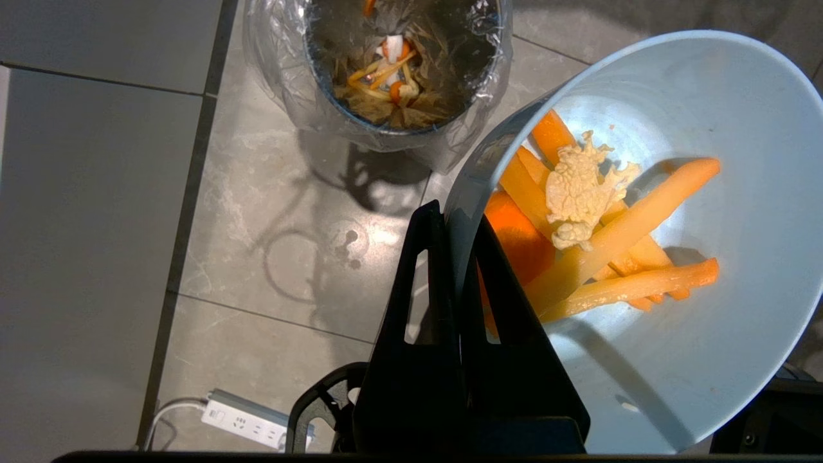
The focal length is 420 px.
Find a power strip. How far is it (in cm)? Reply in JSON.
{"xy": [233, 413], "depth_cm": 78.8}
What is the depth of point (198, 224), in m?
0.711
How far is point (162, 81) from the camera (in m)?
0.458
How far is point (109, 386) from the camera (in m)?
0.547
